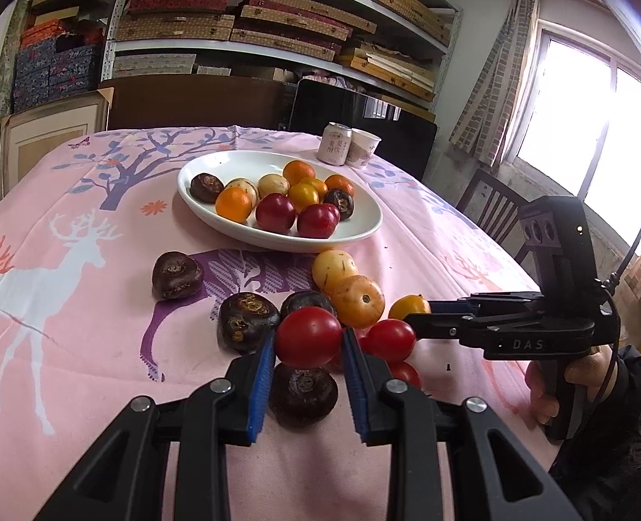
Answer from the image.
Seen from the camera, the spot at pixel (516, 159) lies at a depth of 49 in.
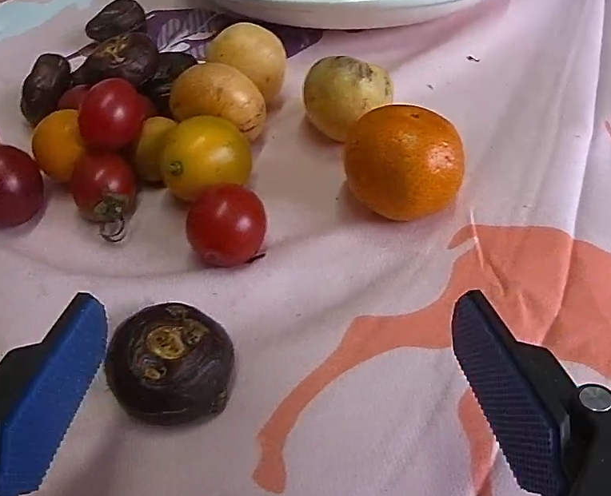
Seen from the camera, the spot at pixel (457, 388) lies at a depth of 6 in.
